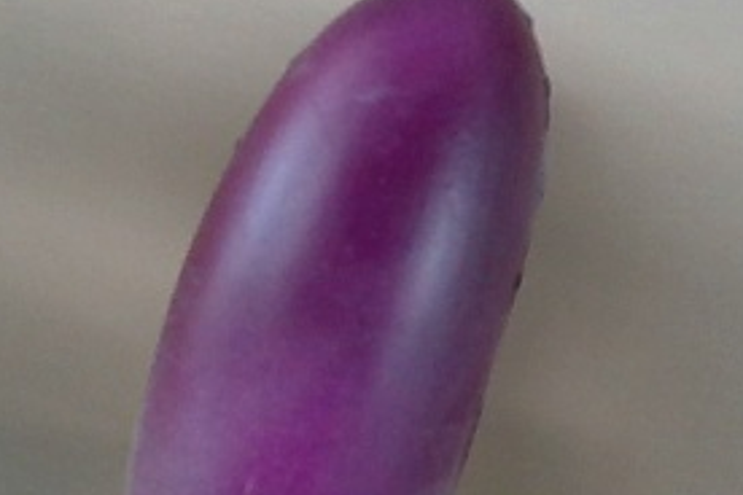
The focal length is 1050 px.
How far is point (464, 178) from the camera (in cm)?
10.1
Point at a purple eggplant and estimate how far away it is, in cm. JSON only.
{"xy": [348, 278], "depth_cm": 10.1}
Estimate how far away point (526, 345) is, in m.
0.216
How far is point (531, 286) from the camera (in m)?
0.212
